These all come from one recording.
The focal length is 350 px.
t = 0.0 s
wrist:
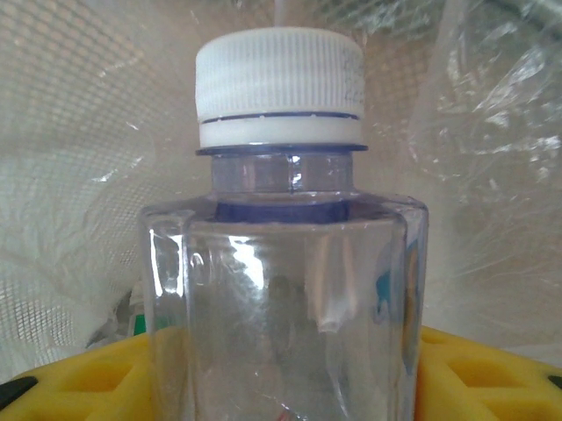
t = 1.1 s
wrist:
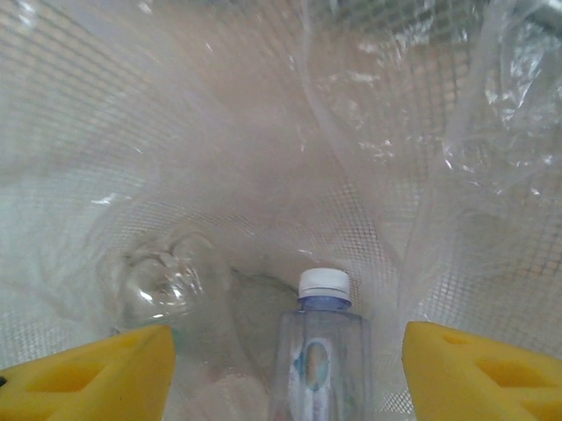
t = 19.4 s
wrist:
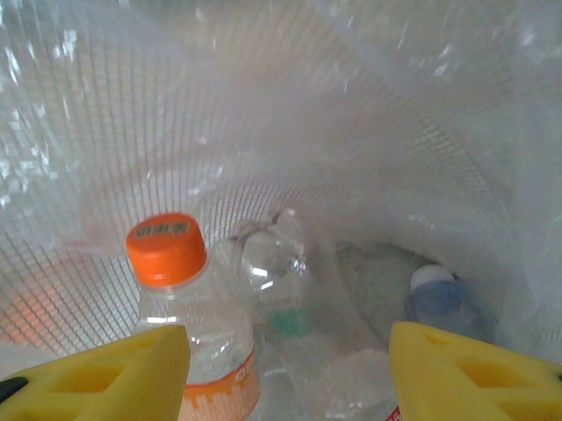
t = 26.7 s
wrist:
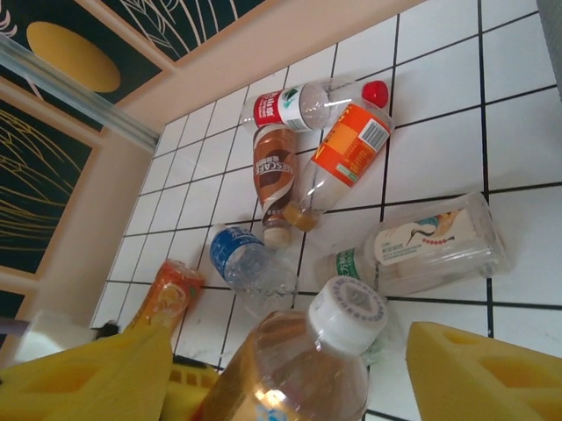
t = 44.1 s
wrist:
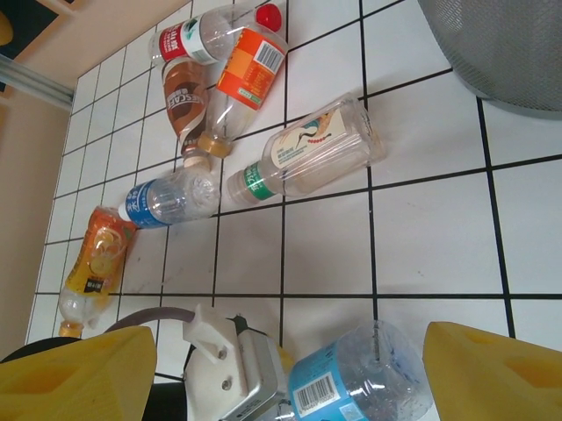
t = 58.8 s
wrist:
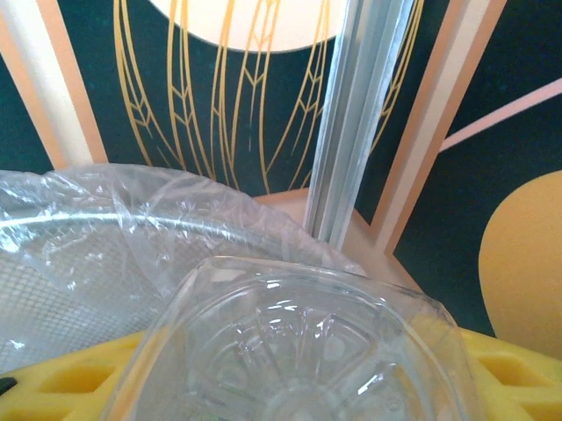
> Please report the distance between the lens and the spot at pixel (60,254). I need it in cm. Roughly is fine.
~13 cm.
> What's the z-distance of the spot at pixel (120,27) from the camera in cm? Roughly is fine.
~24 cm.
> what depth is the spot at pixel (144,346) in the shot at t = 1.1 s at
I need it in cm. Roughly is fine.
~8 cm.
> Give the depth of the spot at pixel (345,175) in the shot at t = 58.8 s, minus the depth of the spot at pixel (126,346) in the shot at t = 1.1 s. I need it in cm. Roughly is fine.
31 cm.
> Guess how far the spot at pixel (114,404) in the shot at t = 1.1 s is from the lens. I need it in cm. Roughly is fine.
~6 cm.
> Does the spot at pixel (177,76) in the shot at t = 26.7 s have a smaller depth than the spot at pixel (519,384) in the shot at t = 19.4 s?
Nope.
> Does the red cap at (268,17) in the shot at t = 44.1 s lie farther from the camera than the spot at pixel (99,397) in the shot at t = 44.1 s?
Yep.
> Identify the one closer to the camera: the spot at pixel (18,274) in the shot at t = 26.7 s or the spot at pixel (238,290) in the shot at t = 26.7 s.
The spot at pixel (238,290) in the shot at t = 26.7 s.
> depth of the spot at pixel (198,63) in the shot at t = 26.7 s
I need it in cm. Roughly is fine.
~66 cm.
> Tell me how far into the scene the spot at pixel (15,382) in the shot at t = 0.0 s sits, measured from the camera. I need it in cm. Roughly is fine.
~6 cm.
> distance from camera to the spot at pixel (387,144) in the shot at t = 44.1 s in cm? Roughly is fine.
~33 cm.
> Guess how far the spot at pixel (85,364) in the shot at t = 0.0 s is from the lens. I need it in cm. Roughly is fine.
~7 cm.
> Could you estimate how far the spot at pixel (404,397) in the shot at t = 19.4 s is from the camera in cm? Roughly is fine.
~8 cm.
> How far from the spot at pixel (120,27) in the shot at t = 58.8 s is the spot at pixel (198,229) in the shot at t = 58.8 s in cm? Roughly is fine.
~19 cm.
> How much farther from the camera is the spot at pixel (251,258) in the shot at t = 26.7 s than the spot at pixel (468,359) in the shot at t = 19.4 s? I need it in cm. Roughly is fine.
33 cm.
